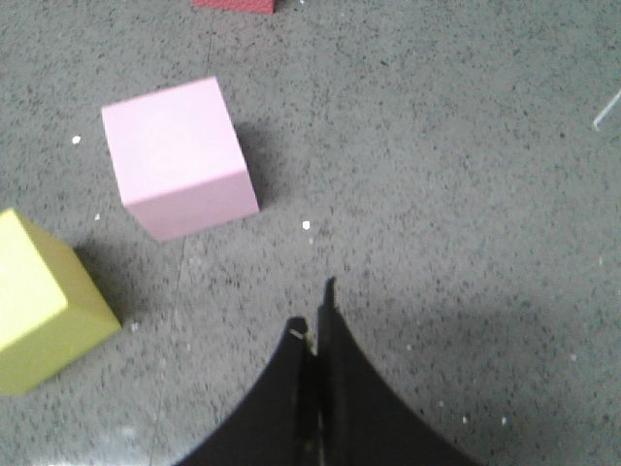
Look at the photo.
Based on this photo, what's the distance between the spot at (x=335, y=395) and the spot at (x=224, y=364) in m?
about 0.194 metres
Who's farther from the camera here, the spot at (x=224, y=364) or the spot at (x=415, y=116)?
the spot at (x=415, y=116)
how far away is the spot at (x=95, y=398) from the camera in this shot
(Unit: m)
about 0.254 metres
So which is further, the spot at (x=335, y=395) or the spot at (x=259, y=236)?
the spot at (x=259, y=236)
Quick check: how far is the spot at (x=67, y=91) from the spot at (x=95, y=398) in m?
about 0.203 metres
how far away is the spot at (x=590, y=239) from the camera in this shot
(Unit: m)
about 0.287 metres
